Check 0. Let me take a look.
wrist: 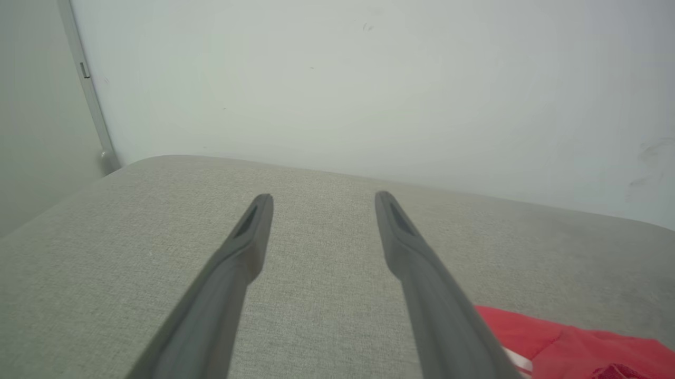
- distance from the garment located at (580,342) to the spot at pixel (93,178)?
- 100 cm
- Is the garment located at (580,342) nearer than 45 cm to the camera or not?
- Yep
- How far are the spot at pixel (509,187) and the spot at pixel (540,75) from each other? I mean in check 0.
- 27 cm
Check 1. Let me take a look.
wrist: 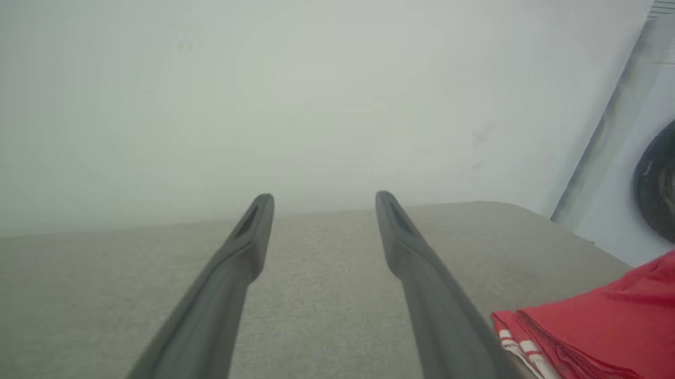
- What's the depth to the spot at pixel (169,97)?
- 45 cm
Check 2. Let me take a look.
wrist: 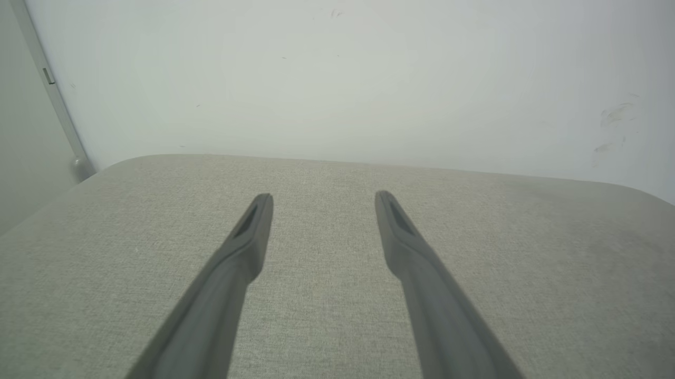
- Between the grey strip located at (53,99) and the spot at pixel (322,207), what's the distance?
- 75 cm
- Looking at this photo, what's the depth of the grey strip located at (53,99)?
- 59 cm
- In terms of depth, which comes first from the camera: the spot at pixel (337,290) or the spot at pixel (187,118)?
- The spot at pixel (337,290)
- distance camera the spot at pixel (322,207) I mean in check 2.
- 35 cm
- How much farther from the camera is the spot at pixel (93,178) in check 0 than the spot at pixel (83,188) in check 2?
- 31 cm
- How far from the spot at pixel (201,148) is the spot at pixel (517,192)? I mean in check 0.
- 85 cm
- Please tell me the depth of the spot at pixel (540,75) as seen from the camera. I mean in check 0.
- 53 cm
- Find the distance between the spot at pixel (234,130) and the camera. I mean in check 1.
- 51 cm
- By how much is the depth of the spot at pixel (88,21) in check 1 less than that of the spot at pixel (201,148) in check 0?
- 31 cm
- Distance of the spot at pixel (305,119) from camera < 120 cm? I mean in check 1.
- Yep
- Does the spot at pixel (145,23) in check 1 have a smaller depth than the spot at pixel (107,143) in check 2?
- Yep
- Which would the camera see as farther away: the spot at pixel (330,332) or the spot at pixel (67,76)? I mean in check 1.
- The spot at pixel (67,76)
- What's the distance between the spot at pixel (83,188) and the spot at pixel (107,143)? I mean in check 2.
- 41 cm
